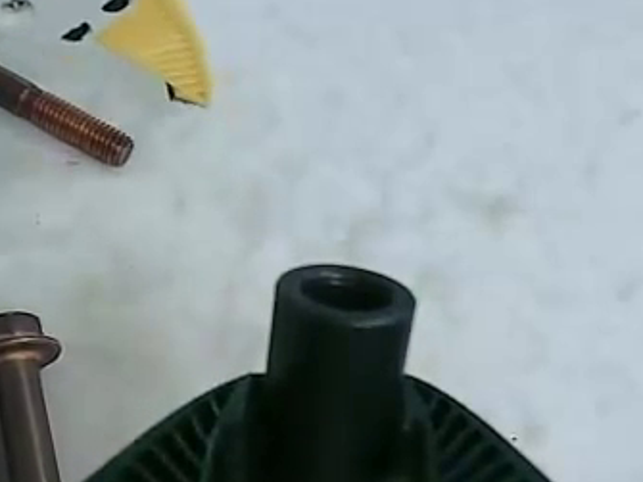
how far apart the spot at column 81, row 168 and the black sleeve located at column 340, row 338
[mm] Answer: Looks like 143 millimetres.
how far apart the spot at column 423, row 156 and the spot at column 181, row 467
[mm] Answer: Looks like 167 millimetres.
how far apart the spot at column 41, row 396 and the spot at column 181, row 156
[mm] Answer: Looks like 82 millimetres.
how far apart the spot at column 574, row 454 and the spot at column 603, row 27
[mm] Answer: Looks like 158 millimetres.
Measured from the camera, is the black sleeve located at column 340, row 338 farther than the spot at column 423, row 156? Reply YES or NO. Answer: NO
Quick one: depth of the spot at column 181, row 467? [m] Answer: Roughly 0.107 metres from the viewpoint.
